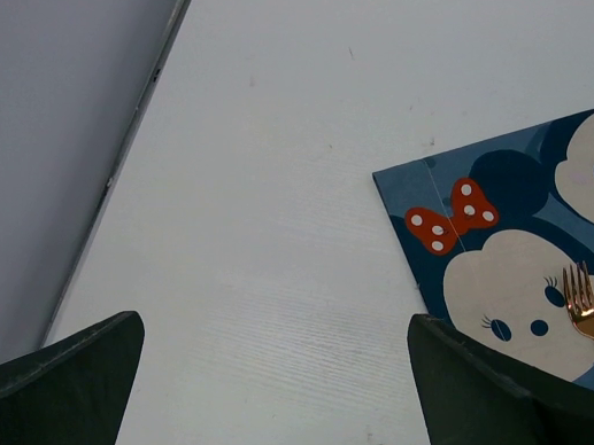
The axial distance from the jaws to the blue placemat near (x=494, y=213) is 20 cm.
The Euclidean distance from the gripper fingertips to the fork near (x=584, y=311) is 32 cm.
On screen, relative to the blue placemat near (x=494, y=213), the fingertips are lower.
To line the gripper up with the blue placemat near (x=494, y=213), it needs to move 18 cm right.
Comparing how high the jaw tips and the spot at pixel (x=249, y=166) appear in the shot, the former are lower.
